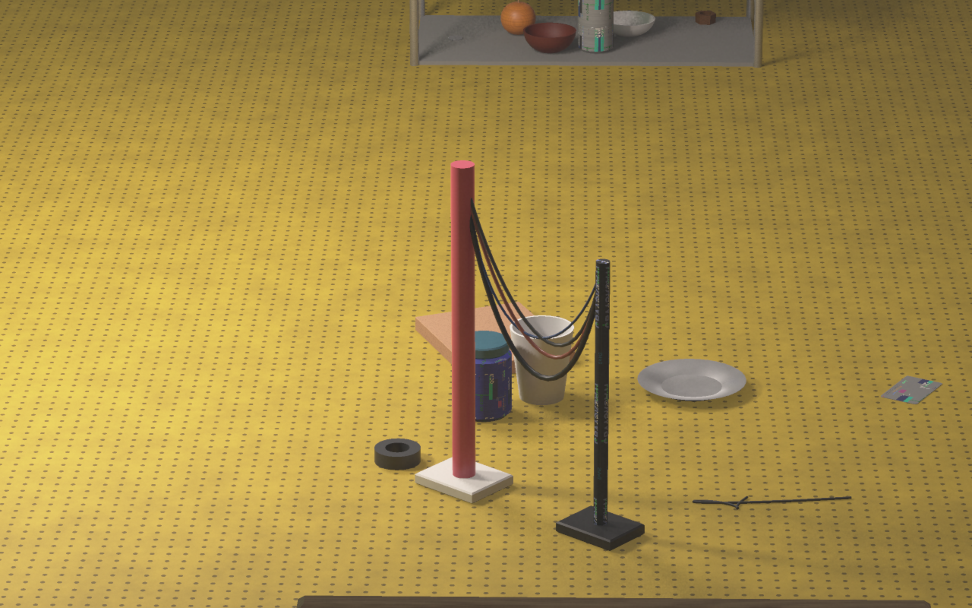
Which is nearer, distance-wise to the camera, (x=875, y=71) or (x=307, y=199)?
(x=307, y=199)

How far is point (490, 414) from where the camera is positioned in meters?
4.851

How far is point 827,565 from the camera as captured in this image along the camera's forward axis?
4442 millimetres

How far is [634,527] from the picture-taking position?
4512mm

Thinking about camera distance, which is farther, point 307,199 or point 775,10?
point 775,10

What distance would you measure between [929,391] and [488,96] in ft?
4.681

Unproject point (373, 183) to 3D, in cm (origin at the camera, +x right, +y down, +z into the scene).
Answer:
(-17.8, -19.0, 575.3)

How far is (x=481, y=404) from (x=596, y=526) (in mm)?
386

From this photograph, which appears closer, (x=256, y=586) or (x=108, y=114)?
(x=256, y=586)

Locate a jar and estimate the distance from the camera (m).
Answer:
[492,376], 4.831 m

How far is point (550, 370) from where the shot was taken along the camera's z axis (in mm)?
4889

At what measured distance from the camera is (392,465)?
4711 mm

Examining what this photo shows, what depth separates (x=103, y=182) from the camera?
5.763 m

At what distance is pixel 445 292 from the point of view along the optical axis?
17.416 ft

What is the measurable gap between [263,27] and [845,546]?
2.348 metres

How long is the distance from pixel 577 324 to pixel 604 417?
2.395 feet

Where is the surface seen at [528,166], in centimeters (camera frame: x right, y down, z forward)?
(6.9, -22.0, 583.0)

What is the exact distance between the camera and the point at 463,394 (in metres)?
4.609

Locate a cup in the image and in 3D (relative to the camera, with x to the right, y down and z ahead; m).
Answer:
(541, 363), at (0.074, 0.080, 4.883)
